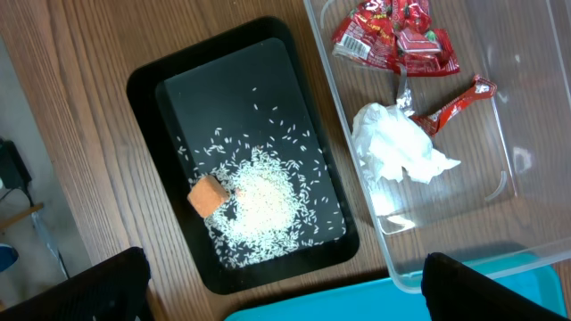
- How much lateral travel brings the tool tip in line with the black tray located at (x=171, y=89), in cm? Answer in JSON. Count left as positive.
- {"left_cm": 13.5}
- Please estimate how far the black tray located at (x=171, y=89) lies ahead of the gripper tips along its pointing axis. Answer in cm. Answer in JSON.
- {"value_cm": 27.1}
